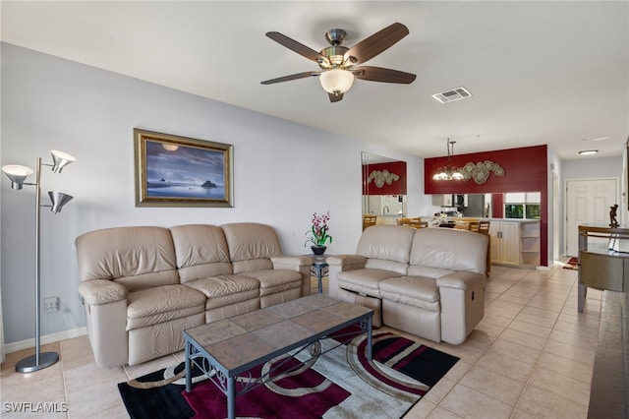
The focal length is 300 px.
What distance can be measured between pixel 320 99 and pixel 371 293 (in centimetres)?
237

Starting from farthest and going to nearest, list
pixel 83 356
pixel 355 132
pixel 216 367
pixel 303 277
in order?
pixel 355 132 → pixel 303 277 → pixel 83 356 → pixel 216 367

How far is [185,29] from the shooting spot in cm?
223

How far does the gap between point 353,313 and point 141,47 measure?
2.79 metres

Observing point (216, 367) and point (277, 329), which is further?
point (277, 329)

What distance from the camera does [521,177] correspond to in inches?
250

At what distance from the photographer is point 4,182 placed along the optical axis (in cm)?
248

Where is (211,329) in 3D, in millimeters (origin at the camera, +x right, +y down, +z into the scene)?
(-701, 815, 2039)

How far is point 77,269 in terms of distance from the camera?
281cm

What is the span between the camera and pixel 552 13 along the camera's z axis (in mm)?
2012

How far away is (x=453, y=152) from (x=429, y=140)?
1.67 metres

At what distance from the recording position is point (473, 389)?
2.01m

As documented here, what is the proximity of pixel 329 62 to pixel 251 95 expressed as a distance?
1675mm

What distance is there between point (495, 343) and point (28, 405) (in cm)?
350

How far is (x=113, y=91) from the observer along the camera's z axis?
2998mm

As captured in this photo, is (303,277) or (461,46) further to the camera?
(303,277)

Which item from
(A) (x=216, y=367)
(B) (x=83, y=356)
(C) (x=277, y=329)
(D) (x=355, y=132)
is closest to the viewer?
(A) (x=216, y=367)

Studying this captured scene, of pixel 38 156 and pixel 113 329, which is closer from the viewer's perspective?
pixel 113 329

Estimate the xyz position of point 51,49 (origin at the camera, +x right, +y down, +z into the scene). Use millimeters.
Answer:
(-2259, -1372, 2568)

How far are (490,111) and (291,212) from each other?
124 inches

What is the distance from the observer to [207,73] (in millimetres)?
2969

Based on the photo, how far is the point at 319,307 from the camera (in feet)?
8.04

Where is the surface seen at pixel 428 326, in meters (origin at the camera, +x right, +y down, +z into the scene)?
(1.03, 1.05, 2.70)
